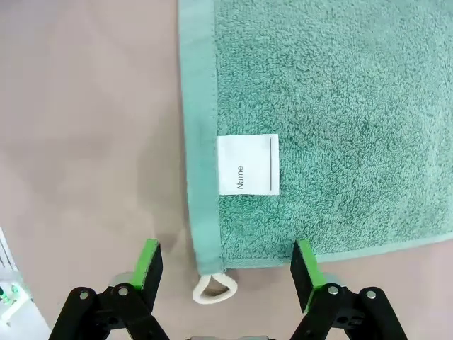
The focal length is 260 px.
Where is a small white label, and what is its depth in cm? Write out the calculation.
Position in the image: (249, 162)
Opposite edges: (247, 134), (249, 194)
Apparent size = √((249 − 247)² + (194 − 134)²) = 60 px
Physical size ≈ 3.2 cm
Distance = focal length × physical size / apparent size = 260 × 3.2 / 60 = 13.9 cm
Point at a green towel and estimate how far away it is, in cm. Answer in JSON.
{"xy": [348, 78], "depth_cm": 12.0}
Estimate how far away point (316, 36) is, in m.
0.114
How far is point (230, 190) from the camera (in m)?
0.138
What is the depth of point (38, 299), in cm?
17.5
